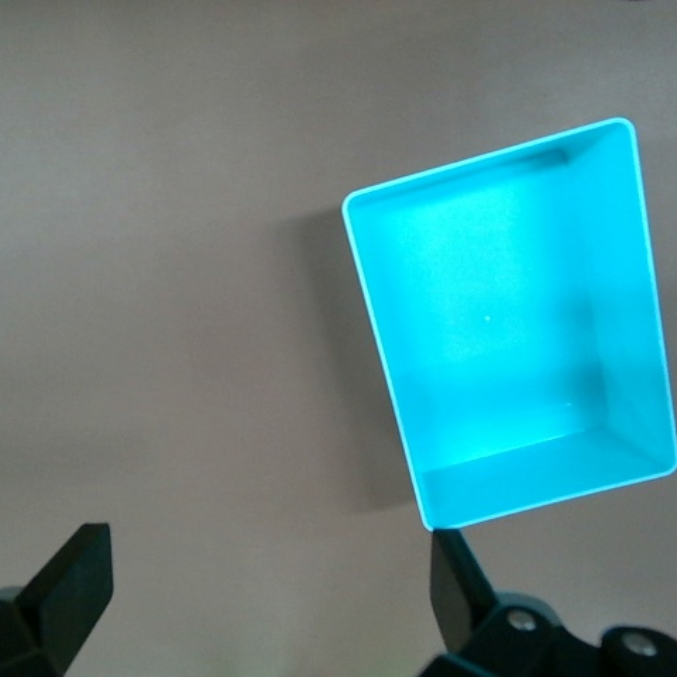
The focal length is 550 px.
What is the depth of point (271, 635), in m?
0.650
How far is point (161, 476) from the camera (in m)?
0.604
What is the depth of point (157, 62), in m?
0.512
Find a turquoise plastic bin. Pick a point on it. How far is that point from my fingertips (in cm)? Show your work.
Where the fingertips would meet: at (276, 539), depth ~ 16.4 cm
Turquoise plastic bin: at (504, 264), depth ~ 55.2 cm
Ahead = object depth - fingertip depth = 55.2 - 16.4 = 38.8 cm
Right of the fingertips ~ 20.5 cm
Down from the fingertips ~ -13.7 cm
Total distance = sqrt(ahead**2 + right**2 + down**2) = sqrt(38.8**2 + 20.5**2 + (-13.7)**2) = 46.0 cm
